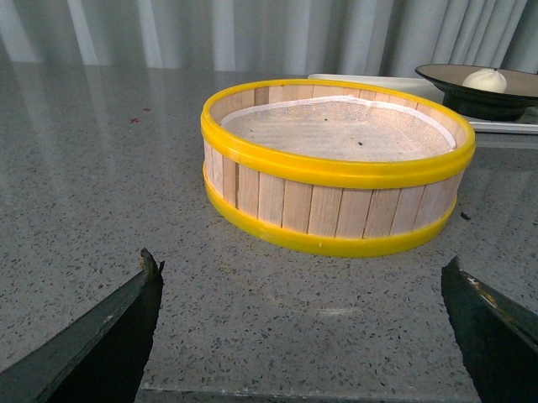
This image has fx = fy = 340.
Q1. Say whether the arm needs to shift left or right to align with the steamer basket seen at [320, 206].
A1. right

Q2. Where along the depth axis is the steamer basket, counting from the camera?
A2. 0.207 m

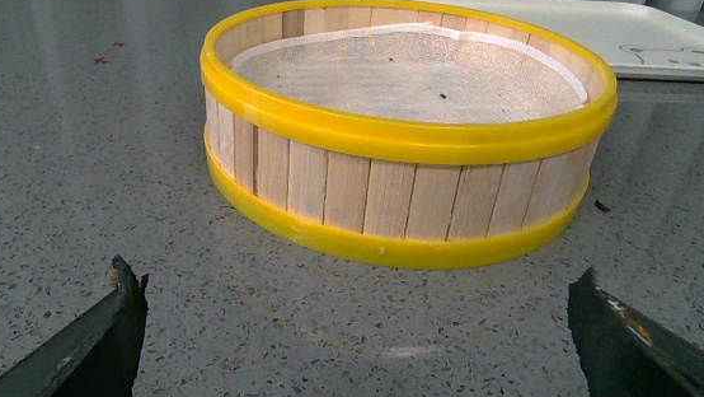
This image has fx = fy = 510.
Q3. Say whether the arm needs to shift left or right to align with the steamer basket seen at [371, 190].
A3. right

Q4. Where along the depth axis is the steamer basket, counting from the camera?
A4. 0.206 m

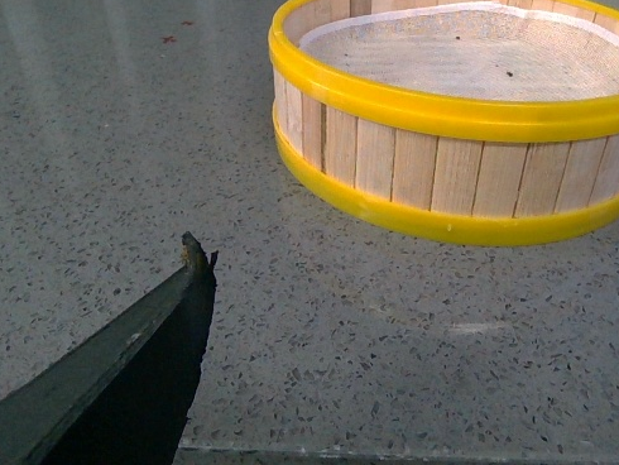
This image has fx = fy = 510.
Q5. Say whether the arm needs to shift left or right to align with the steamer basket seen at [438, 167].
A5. right

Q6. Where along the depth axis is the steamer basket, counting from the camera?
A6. 0.207 m

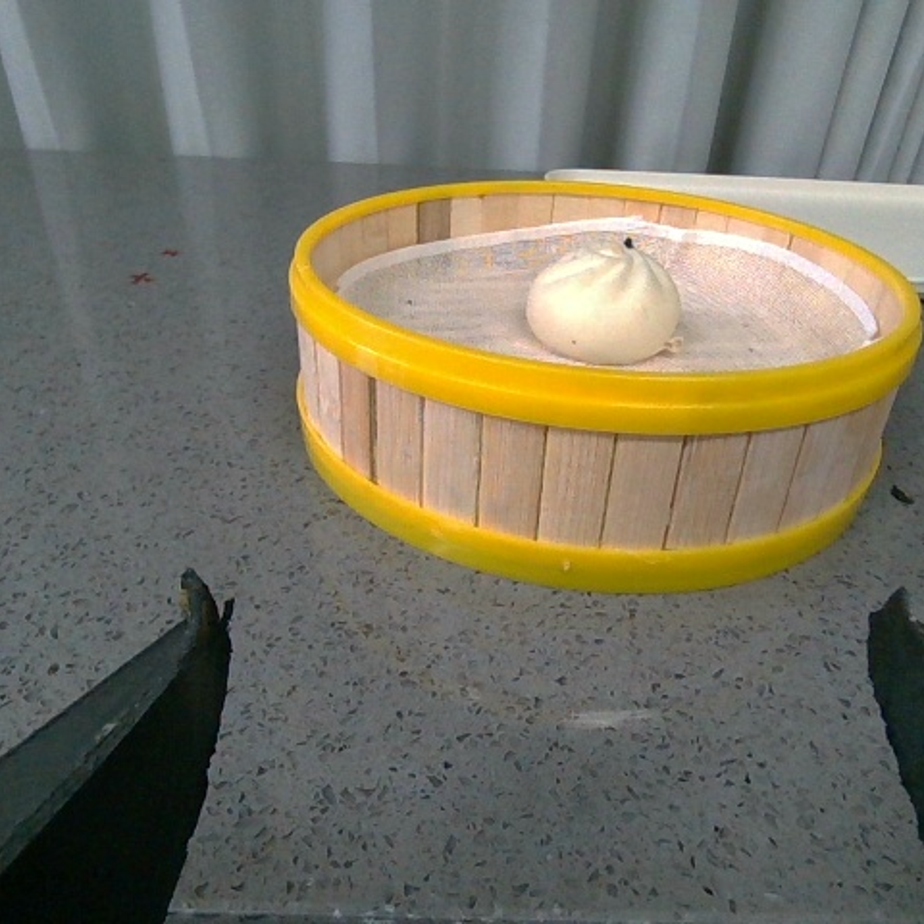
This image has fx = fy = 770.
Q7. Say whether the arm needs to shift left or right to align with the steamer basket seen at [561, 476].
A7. right

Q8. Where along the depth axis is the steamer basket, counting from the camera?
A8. 0.205 m

